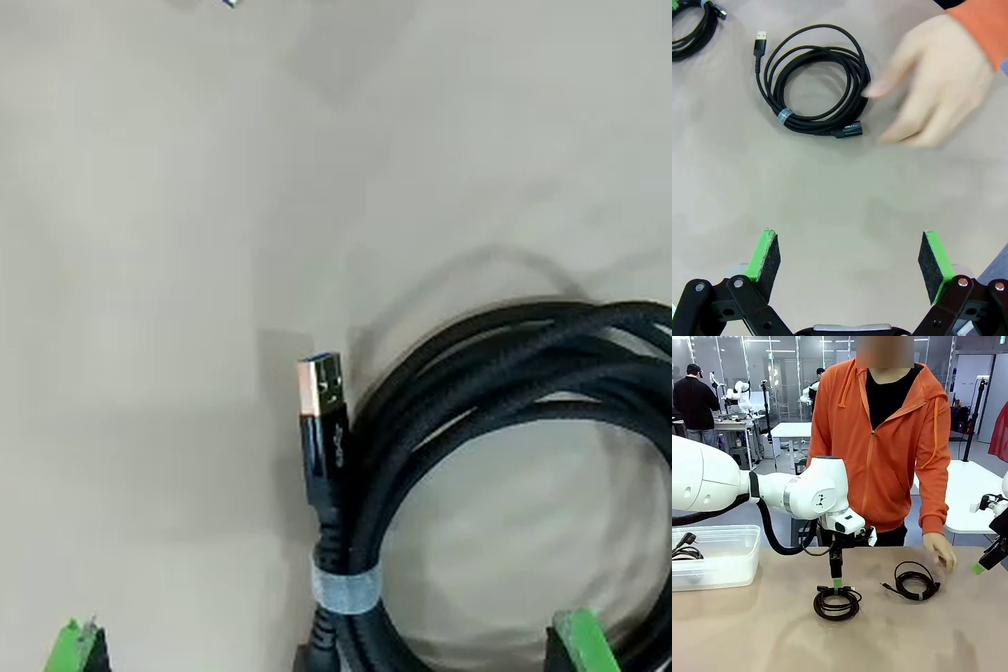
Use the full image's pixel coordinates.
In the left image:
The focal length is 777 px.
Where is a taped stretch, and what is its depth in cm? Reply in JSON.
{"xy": [343, 591], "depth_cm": 17.8}
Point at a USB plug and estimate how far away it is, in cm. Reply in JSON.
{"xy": [322, 394], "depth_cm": 16.9}
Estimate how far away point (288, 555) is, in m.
0.200
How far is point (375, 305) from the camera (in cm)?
18.0
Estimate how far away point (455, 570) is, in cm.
20.4
